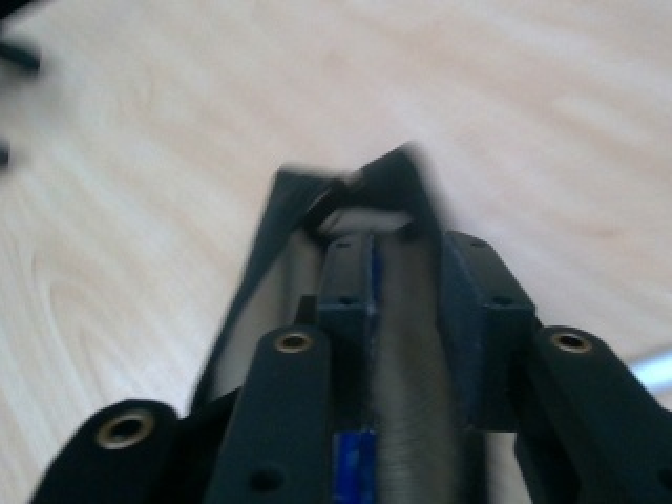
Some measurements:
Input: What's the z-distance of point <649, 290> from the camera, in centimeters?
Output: 19.9
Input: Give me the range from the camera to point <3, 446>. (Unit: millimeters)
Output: 227
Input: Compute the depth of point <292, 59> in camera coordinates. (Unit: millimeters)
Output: 321
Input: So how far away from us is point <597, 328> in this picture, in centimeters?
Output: 19.6
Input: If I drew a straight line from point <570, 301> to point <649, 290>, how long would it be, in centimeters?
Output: 3.6
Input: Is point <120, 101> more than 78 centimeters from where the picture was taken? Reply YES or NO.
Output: NO
